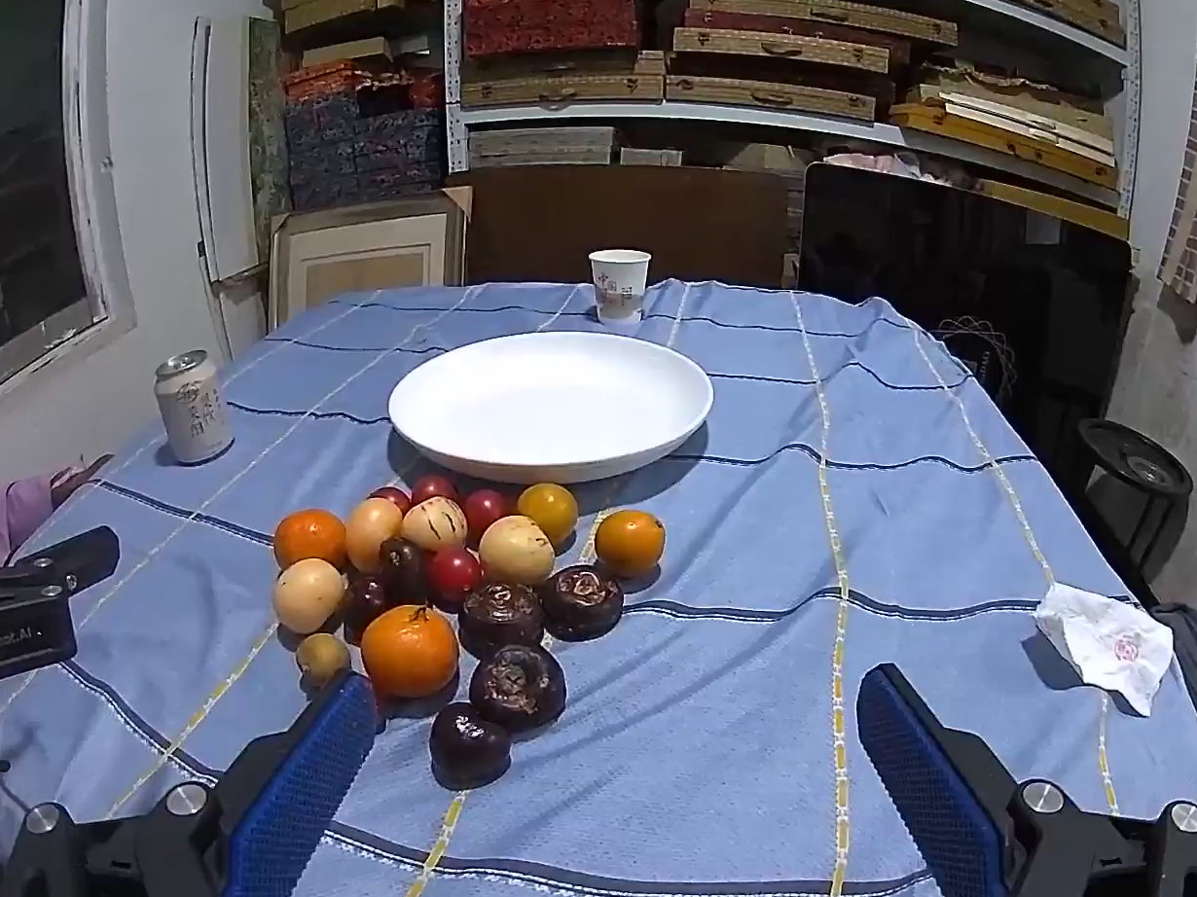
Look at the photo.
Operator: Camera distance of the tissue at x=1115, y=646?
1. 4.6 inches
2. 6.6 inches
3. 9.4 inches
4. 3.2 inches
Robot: 3.
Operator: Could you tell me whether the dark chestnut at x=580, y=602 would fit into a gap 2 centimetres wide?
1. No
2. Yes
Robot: 1.
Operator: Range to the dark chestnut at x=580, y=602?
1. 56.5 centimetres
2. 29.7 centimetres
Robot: 2.
